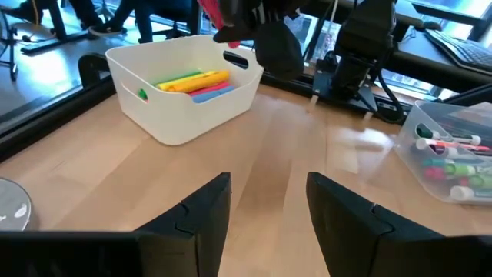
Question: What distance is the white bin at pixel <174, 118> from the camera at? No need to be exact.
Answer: About 29 cm from the camera.

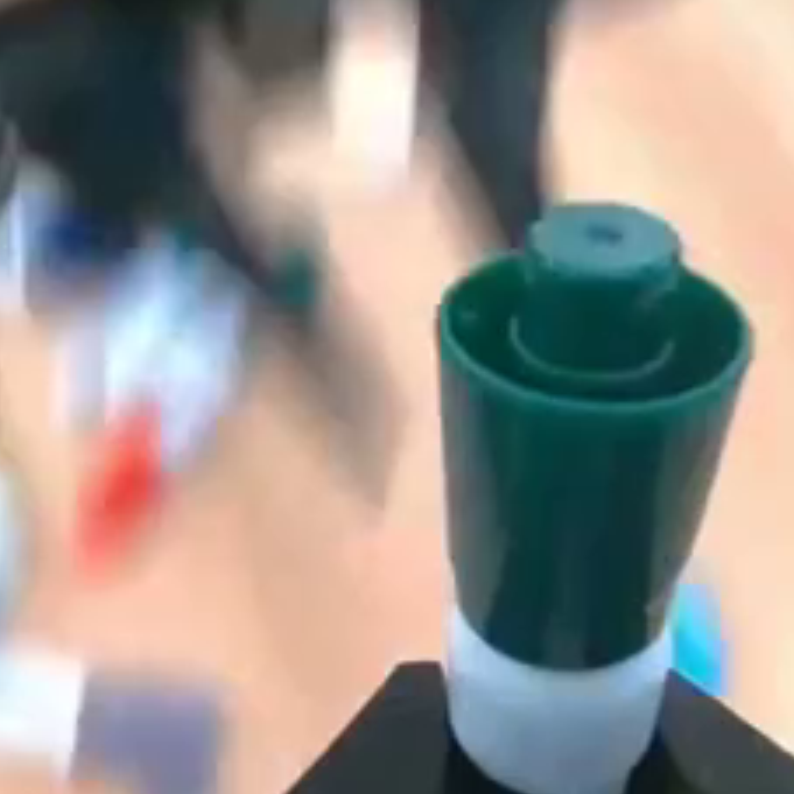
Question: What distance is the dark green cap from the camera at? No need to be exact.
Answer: About 7 cm from the camera.

